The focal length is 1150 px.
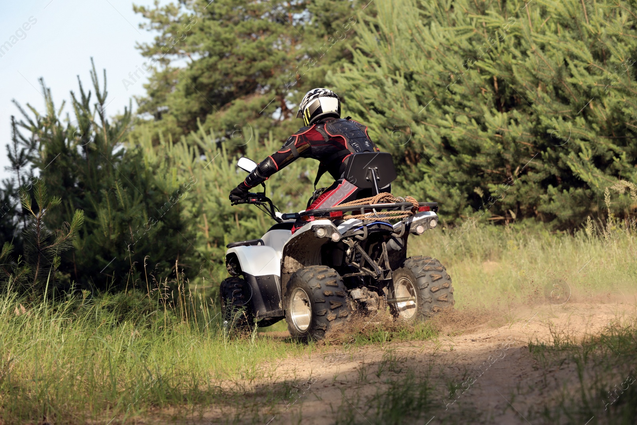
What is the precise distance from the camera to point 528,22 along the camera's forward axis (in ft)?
60.2

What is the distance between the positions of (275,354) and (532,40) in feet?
31.1

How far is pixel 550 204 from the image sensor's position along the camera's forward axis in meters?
19.2

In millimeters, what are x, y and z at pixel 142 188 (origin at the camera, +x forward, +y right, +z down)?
(18469, -2820, -377)

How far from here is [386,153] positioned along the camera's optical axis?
34.3 feet

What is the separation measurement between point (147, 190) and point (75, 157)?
134 centimetres

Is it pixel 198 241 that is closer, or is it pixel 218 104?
pixel 198 241

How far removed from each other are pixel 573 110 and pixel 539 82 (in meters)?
1.19

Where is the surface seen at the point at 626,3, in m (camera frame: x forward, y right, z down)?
(15.32, 4.09, -2.78)

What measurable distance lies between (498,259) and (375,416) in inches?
550

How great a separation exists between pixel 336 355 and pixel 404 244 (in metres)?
1.93

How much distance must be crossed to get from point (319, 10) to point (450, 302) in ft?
128

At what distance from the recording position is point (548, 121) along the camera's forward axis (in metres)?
17.4

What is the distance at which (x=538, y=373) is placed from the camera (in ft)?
23.1

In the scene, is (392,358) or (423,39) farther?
(423,39)

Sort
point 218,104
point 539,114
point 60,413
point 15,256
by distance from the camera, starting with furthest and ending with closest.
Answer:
point 218,104 → point 539,114 → point 15,256 → point 60,413

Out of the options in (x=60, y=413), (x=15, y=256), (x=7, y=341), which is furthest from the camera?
(x=15, y=256)

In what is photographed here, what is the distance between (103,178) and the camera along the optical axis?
17812 millimetres

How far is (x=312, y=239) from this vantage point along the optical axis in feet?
34.9

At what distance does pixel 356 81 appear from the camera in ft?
87.9

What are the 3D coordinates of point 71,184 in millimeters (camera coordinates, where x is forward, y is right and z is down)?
(18047, -3879, -437)

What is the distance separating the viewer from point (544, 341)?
8422mm

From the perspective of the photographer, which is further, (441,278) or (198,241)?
(198,241)
